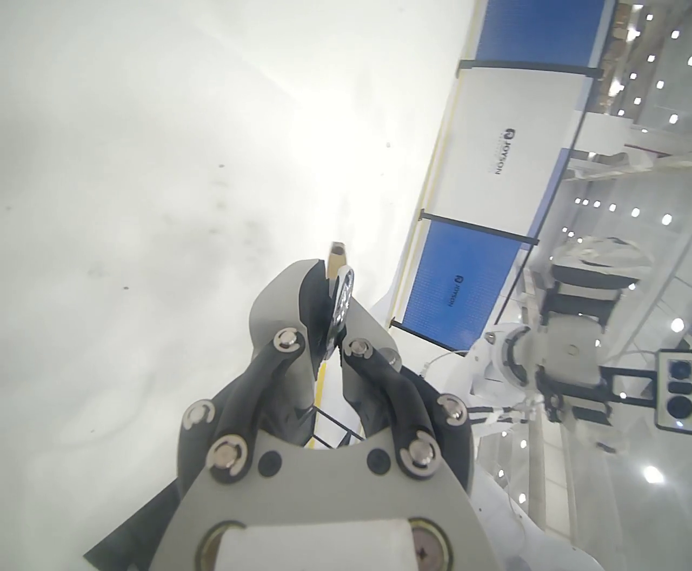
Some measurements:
Prompt: Who's closer to the camera, the point at <508, 459> or the point at <451, 231>?
Response: point at <451, 231>

Prompt: Distance of the point at <499, 258> from the lens (feet)? Just the number.
Response: 8.6

Prompt: How much distance separates the camera from the point at <448, 278> (feet)? Just the number.
Response: 9.7

Prompt: Determine whether the point at <112, 110> is positioned farther from the camera than the point at <127, 364>. Return a boolean.
Response: false

Prompt: Depth of the point at <456, 261> from the viewer (feet)? Just the number.
Response: 9.4

